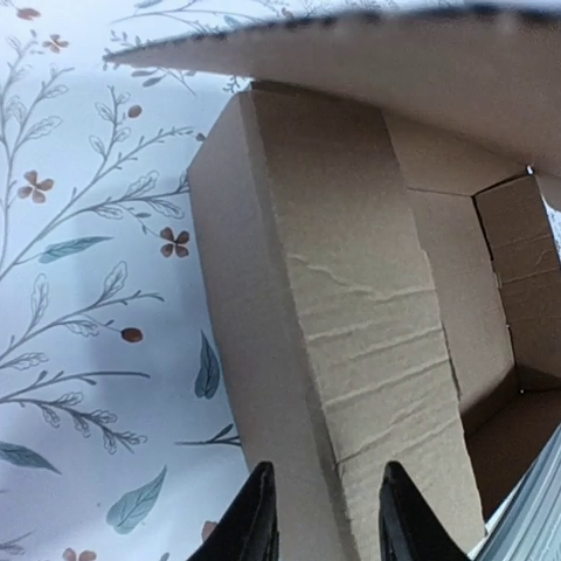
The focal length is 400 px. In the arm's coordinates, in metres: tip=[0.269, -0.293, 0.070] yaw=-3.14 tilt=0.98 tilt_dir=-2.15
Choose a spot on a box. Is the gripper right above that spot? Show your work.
Box: at (390, 310)
Spot straight below the gripper: (216, 451)
Gap right in the image ≈ 0.027 m
Gap up in the image ≈ 0.050 m
Image right, in the arm's axes = (cos(yaw), sin(yaw)) = (cos(-3.14), sin(-3.14)) = (-1.000, -0.002)
Image up, in the arm's axes = (-sin(yaw), cos(yaw)) = (0.002, -1.000)
Move = gap right × image right + gap up × image up = 0.027 × (-1.000, -0.002) + 0.050 × (0.002, -1.000) = (-0.027, -0.050) m
New position = tip + move = (0.269, -0.293) + (-0.027, -0.050) = (0.242, -0.343) m
Length of the move = √((-0.027)² + (-0.050)²) = 0.057 m
Lined up (within 0.02 m)? 0.057 ≥ 0.02, so no
